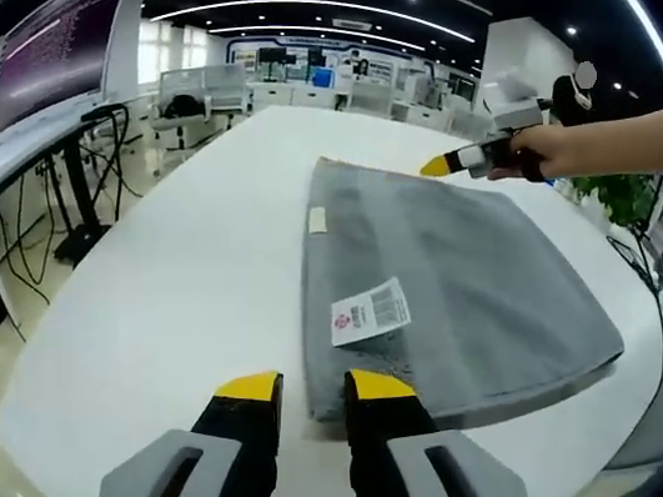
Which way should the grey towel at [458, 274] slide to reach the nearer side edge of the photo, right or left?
Right

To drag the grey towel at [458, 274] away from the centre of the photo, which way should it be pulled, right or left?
Right

